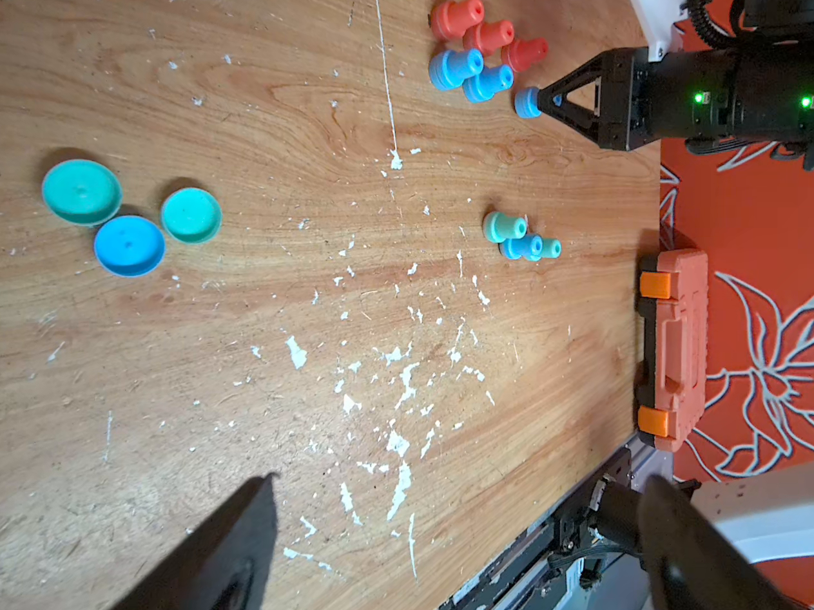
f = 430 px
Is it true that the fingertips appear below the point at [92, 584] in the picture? no
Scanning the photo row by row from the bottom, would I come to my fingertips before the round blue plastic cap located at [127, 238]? yes
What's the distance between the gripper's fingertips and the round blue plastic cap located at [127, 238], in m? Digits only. 0.194
